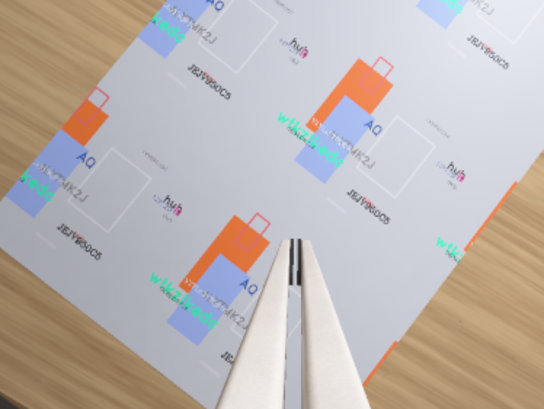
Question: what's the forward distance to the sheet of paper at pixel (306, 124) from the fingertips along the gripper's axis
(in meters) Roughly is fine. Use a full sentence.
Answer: Measured along the approach axis, the fingertips are short of the sheet of paper by 0.14 m.

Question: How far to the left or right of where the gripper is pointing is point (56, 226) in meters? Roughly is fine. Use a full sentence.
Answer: Relative to the jaws, the side-to-side position of point (56, 226) is 0.13 m left.

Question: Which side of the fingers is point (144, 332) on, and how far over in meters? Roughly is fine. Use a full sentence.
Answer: To line the gripper up with point (144, 332), it needs to move 0.08 m left.

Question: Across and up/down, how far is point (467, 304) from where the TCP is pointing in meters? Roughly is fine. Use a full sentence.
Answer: Centering the claw on point (467, 304) means moving it 0.09 m right and 0.08 m down.

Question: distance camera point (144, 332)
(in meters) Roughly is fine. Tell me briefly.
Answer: The distance between the lens and point (144, 332) is 0.29 m.

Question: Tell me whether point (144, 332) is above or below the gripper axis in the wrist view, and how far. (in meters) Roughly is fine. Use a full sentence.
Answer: To line the gripper up with point (144, 332) in its own frame, it must move 0.09 m down.

